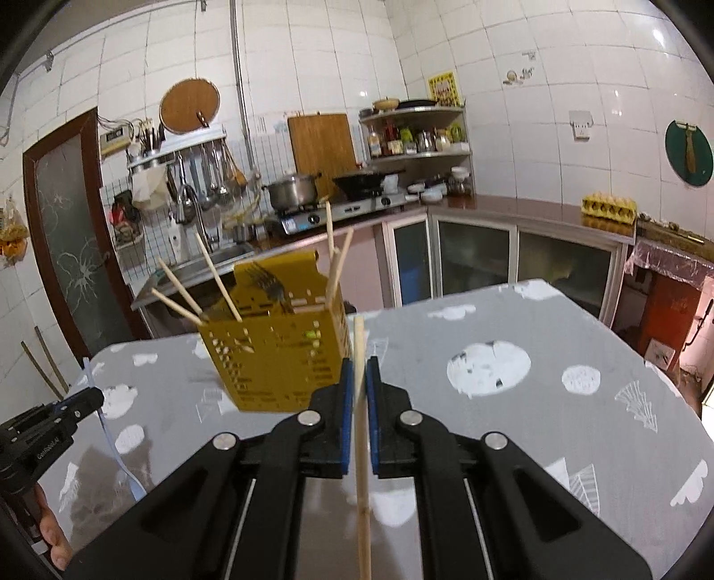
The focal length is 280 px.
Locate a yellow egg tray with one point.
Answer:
[608, 207]

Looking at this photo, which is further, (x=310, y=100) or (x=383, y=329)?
(x=310, y=100)

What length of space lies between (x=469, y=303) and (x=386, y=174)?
116.1 cm

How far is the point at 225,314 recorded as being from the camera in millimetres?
305

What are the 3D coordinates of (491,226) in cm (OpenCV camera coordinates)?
(62.7, -31.0, 115.3)

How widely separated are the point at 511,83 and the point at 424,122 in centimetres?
71.8

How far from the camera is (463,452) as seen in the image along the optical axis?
0.064 meters

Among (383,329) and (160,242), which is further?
(160,242)

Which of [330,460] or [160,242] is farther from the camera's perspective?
[160,242]

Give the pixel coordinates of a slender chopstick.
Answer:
[363,446]

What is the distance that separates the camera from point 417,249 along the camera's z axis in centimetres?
151.5

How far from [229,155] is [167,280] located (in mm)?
782

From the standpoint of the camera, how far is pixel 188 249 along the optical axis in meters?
1.324

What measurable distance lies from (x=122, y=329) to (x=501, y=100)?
2768 millimetres

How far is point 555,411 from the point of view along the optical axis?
0.710 feet

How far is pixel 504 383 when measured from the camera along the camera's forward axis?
10.89 inches

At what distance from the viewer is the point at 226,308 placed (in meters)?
0.310

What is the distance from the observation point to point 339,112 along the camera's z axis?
159.8 cm

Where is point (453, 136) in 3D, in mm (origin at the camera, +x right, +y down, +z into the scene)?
(666, -1086, 1611)
